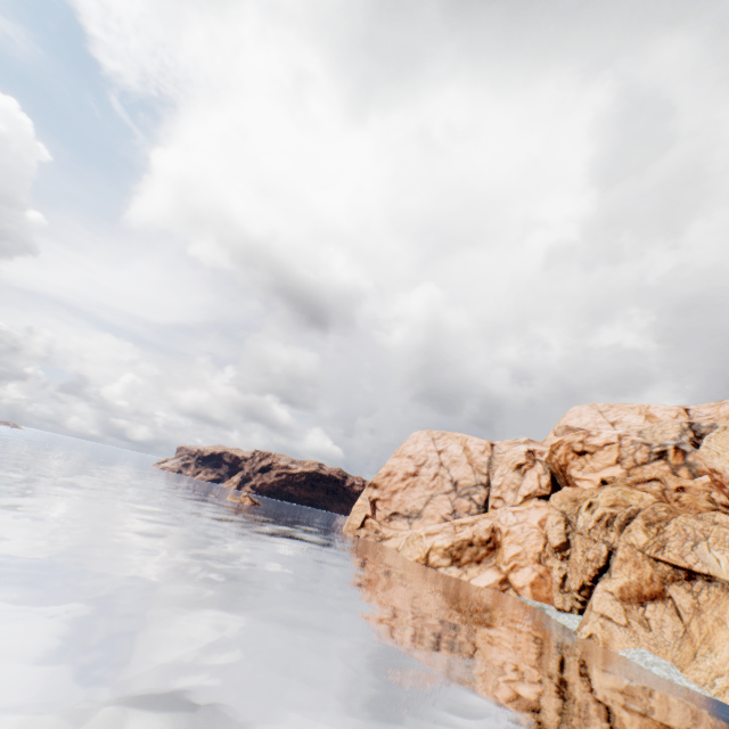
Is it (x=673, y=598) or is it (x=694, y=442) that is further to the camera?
(x=694, y=442)

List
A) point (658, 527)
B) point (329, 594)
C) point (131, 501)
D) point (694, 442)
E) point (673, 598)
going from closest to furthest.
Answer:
point (329, 594)
point (673, 598)
point (658, 527)
point (131, 501)
point (694, 442)

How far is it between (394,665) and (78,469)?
83.1 metres

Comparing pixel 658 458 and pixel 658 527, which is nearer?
pixel 658 527

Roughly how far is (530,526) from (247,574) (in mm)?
42808

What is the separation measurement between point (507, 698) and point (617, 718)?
19.8 ft

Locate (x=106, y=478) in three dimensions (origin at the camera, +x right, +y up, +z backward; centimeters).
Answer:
(-4950, -2196, -6994)

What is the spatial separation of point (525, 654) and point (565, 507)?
2523 cm

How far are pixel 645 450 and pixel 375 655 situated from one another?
179 ft

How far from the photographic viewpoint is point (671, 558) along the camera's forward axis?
3406 centimetres

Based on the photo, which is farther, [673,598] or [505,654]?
[673,598]

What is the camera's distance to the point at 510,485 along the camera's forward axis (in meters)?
65.9

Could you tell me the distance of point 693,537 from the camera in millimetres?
35156

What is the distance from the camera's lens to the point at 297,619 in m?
21.5

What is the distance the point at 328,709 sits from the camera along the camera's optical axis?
13367 millimetres

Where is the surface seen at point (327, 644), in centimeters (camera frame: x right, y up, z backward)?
(-192, -1454, -1895)

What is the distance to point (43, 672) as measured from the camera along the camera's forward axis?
463 inches

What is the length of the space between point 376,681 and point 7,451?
99397mm

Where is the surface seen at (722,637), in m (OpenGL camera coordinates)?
(27.06, -20.61, -27.53)

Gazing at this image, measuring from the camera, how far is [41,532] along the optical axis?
26.7m

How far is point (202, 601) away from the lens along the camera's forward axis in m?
20.6

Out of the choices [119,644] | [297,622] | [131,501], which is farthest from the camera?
[131,501]

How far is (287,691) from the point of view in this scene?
13.9 metres
